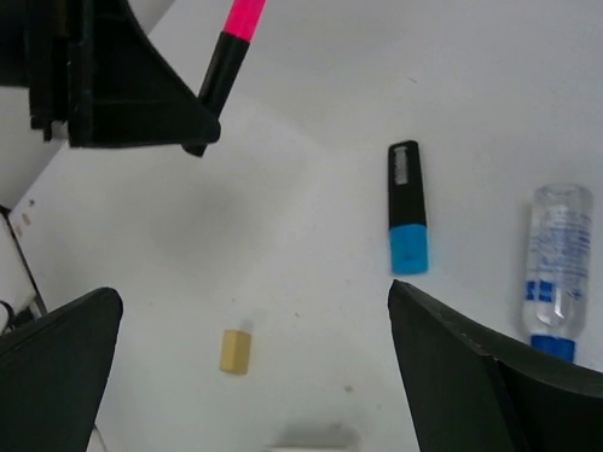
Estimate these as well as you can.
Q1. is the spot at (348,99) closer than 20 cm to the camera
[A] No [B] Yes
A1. [A] No

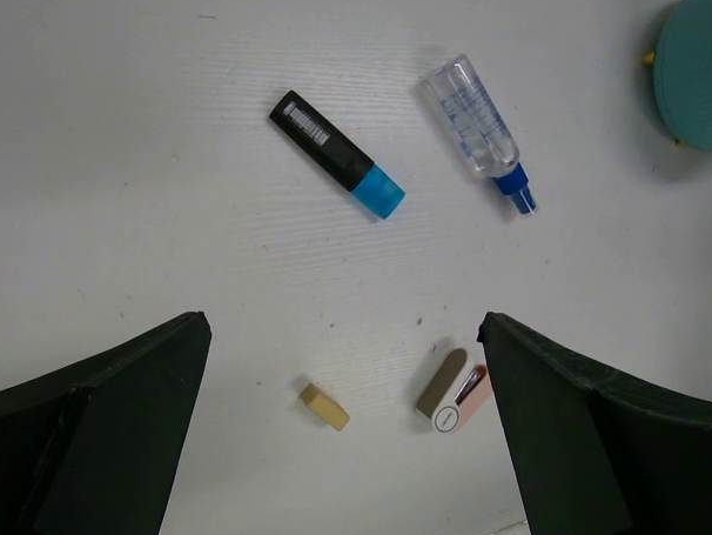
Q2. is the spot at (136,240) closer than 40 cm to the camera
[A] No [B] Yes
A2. [B] Yes

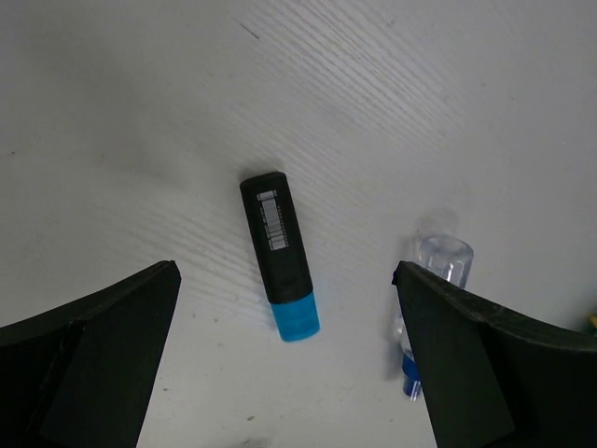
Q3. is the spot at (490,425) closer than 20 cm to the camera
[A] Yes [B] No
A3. [A] Yes

